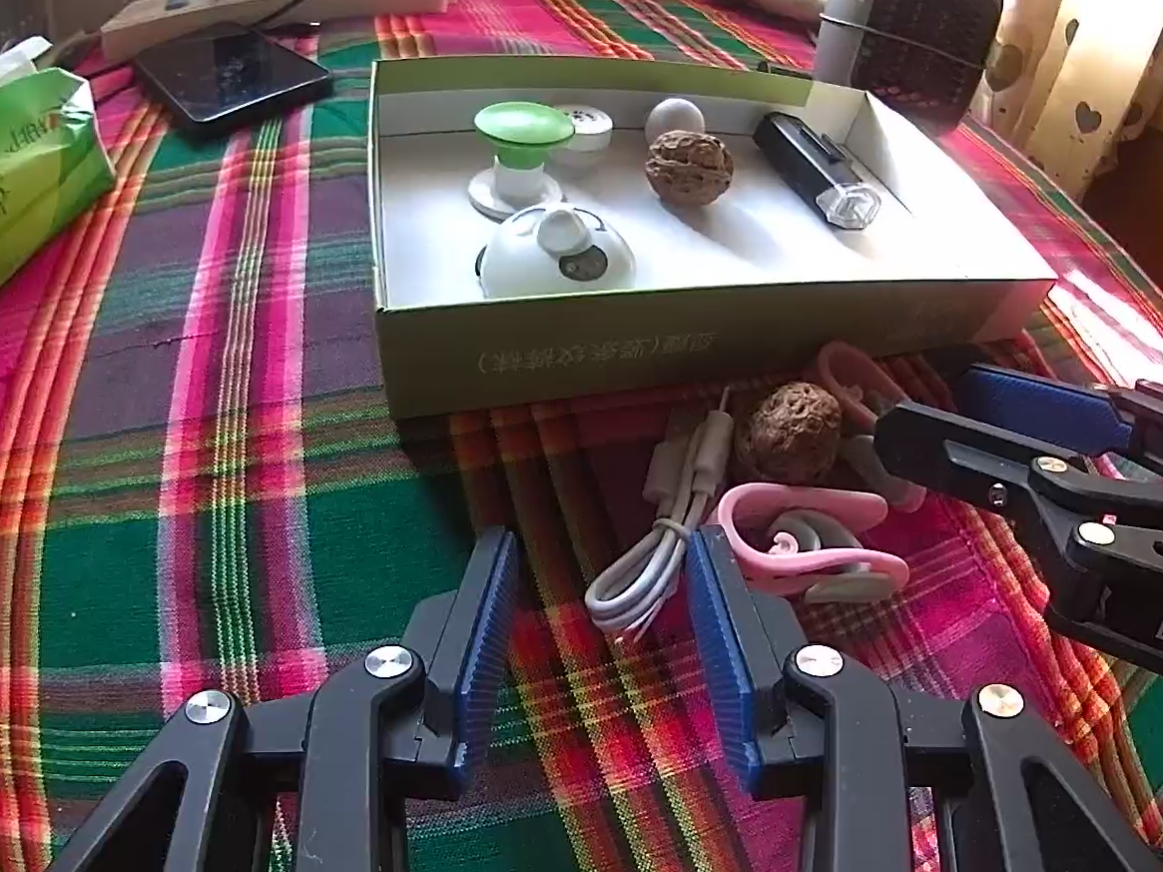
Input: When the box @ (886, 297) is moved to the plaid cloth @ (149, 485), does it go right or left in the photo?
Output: Left.
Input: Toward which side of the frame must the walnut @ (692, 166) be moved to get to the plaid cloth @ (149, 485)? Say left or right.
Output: Left.
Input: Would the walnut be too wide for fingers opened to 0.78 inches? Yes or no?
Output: Yes.
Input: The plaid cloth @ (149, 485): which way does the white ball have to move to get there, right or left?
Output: Left.
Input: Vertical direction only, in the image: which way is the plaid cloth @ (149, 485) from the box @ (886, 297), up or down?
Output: Down.
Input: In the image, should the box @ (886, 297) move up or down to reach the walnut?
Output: Up.
